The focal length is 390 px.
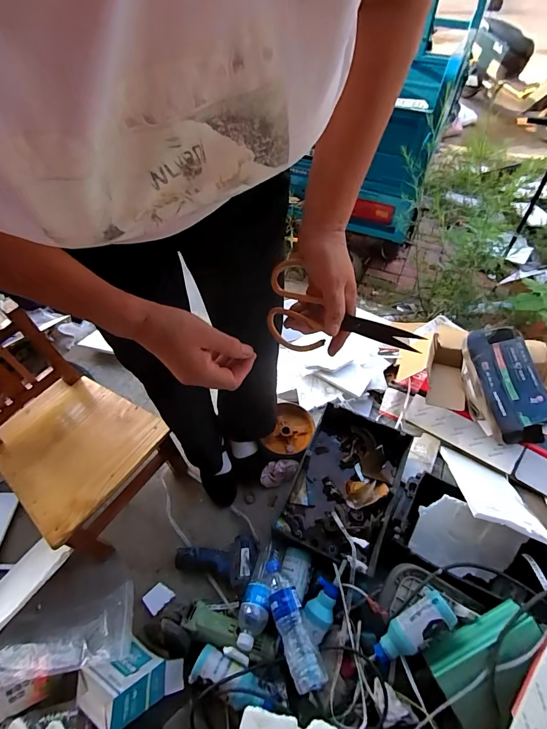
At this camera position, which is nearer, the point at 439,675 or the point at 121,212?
the point at 121,212

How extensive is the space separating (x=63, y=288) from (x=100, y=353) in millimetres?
994

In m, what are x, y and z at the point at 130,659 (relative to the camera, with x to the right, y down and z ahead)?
(-0.284, 0.585, 0.764)

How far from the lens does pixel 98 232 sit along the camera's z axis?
0.893 ft

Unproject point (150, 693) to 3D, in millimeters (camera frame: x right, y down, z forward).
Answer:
(-241, 645, 756)

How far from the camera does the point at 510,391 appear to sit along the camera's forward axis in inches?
40.57

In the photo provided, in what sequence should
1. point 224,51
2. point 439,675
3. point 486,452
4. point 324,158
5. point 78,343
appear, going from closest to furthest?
point 224,51
point 324,158
point 439,675
point 486,452
point 78,343

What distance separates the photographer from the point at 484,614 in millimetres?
773

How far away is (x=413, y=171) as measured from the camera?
4.570ft

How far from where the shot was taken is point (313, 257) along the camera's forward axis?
433mm

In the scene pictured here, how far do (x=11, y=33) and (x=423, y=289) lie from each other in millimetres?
1913

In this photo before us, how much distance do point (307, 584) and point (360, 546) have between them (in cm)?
16.3

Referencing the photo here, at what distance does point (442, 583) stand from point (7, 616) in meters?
0.92

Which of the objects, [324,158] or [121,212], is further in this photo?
[324,158]

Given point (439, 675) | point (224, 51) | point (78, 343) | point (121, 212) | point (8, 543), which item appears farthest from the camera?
point (78, 343)

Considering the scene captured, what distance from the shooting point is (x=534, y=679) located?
25.97 inches

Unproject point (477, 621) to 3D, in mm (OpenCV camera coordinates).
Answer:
(409, 515, 773)

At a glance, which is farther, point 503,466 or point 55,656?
point 503,466

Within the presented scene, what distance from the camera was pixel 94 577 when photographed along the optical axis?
0.99 meters

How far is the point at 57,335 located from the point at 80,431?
0.46m

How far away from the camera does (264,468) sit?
1.06 metres

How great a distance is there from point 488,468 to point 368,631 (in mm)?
547

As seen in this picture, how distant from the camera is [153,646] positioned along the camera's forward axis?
83.5 cm
